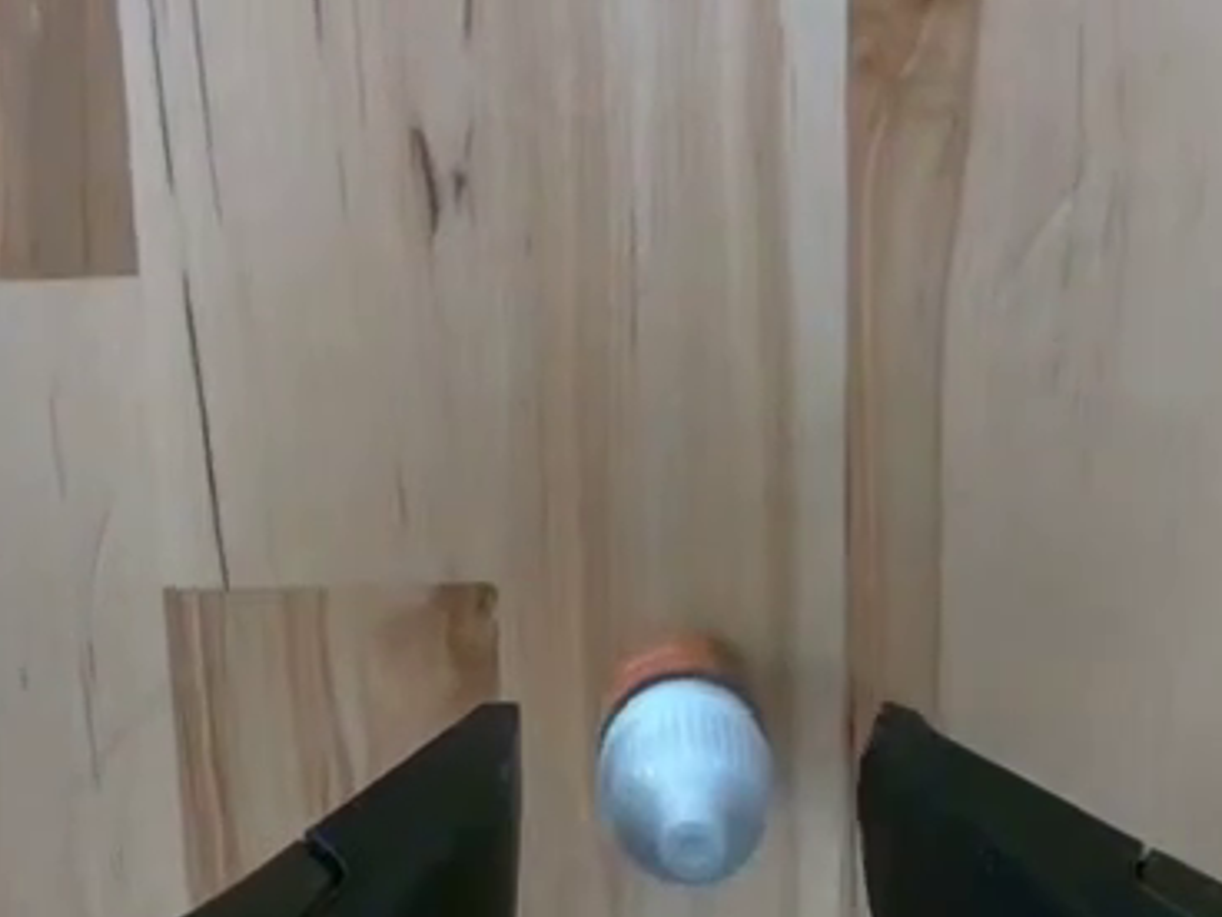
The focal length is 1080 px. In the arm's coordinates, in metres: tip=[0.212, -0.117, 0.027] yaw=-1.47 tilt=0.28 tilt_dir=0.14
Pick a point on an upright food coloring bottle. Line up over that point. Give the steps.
Upright food coloring bottle: at (682, 762)
Going straight down, the gripper lands at: (708, 765)
Offset right in the picture ≈ -0.003 m
Offset up in the picture ≈ 0.000 m
Picture right, in the arm's axes = (cos(yaw), sin(yaw)) = (cos(-1.47), sin(-1.47)) = (0.101, -0.995)
Picture up, in the arm's axes = (-sin(yaw), cos(yaw)) = (0.995, 0.101)
Move = offset right × picture right + offset up × picture up = -0.003 × (0.101, -0.995) + 0.000 × (0.995, 0.101) = (0.000, 0.003) m
Goal = tip + move = (0.212, -0.117) + (0.000, 0.003) = (0.212, -0.114) m
Distance to move = √(0.000² + 0.003²) = 0.003 m
Lined up already (within 0.02 m)? 0.003 < 0.02, so yes
